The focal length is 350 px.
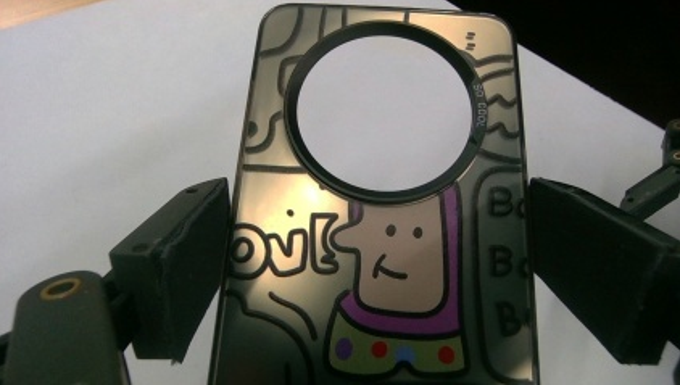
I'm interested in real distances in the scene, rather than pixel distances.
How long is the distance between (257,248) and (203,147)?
0.149 metres

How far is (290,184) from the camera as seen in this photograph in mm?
88

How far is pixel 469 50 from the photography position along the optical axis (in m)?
0.100

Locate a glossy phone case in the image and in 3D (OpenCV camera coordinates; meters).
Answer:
[385,264], at (0.011, 0.017, 0.083)

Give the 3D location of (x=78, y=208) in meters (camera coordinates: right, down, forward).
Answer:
(-0.132, 0.008, 0.175)

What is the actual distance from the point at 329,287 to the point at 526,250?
0.155ft

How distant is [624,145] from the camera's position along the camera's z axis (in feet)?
1.057

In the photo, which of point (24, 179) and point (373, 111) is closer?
point (24, 179)

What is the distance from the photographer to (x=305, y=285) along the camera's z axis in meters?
0.082

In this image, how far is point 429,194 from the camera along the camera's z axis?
8.6cm

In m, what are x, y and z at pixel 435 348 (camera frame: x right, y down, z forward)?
(0.021, 0.035, 0.078)

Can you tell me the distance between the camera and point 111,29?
0.247m

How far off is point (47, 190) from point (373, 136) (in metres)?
0.193

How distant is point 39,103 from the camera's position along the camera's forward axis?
20.1 centimetres

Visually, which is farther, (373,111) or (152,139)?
(373,111)

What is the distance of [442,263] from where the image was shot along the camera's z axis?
82 mm

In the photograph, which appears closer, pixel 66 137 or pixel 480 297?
pixel 480 297

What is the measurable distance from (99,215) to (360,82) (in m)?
0.201
